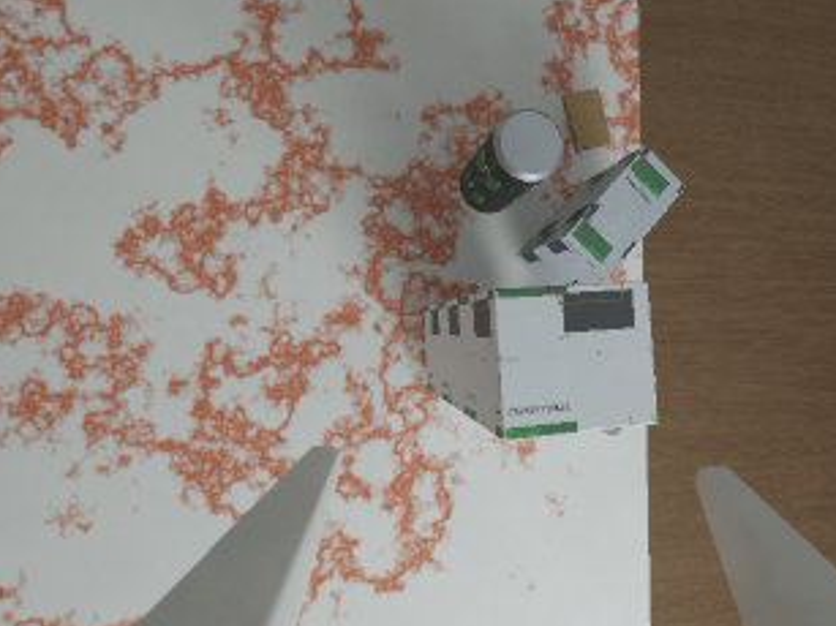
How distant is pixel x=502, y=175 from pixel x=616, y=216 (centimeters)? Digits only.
9
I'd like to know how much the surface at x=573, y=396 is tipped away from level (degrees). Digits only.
0
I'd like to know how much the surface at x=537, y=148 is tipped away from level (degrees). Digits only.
0
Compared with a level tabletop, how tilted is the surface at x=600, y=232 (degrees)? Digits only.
0
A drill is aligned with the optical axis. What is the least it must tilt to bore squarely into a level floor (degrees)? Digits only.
7
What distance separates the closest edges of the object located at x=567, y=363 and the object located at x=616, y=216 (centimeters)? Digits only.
3
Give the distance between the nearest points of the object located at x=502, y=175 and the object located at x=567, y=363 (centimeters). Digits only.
8
